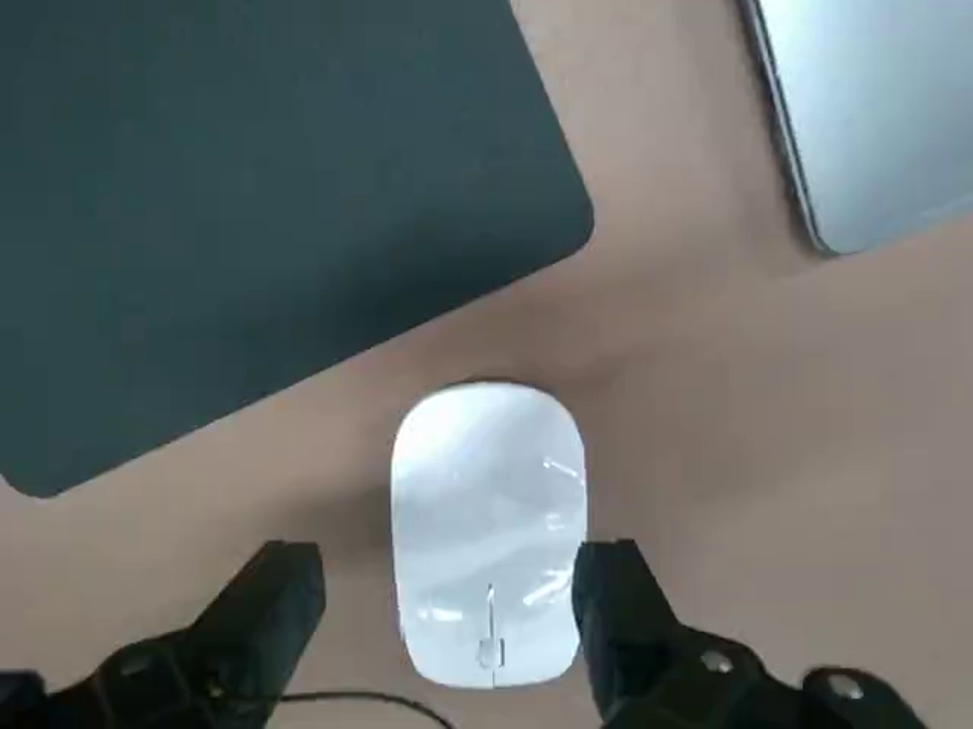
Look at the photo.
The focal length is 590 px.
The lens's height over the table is 173 mm.
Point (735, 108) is 0 mm above the table.
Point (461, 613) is 17 mm above the table.
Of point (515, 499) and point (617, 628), point (617, 628) is higher.
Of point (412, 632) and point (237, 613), point (412, 632) is lower.
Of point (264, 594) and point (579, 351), point (579, 351) is lower.
